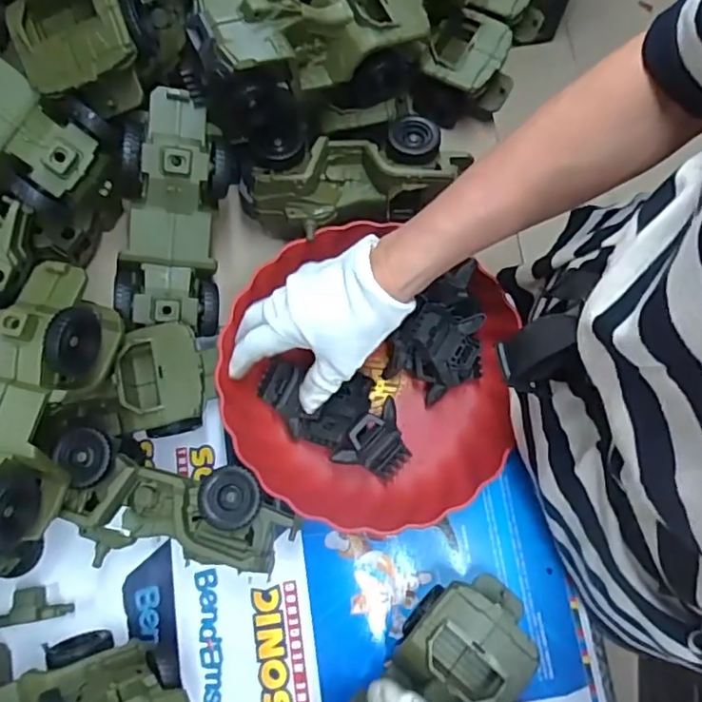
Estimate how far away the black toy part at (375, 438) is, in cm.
48.7
